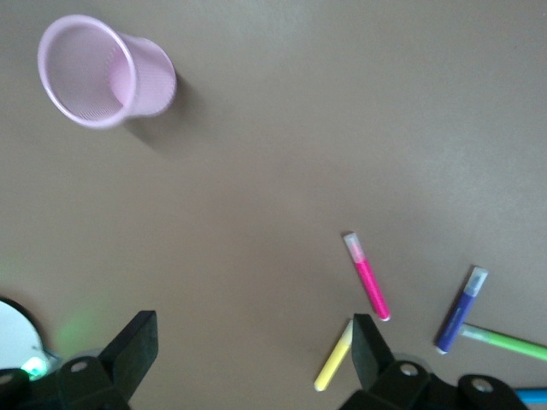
[request] If the robot pushed the pink cup at 102,73 sideways toward the pink marker at 369,282, would it push to the left or right, as seen by the camera?
(A) left
(B) right
[reply] (B) right
[request] To check whether a tray fits between them, you run a ruler from the pink cup at 102,73 toward the pink marker at 369,282. Which way in the picture does it point, left or right?
(A) left
(B) right
[reply] (B) right
